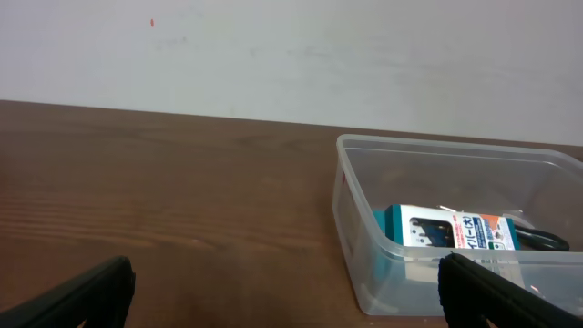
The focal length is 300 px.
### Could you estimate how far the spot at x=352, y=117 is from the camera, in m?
0.61

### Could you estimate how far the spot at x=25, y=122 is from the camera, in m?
0.49

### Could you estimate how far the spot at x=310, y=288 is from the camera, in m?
0.28

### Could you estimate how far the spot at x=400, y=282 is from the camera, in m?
0.23

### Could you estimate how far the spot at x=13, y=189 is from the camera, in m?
0.35

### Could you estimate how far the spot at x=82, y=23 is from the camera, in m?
0.50

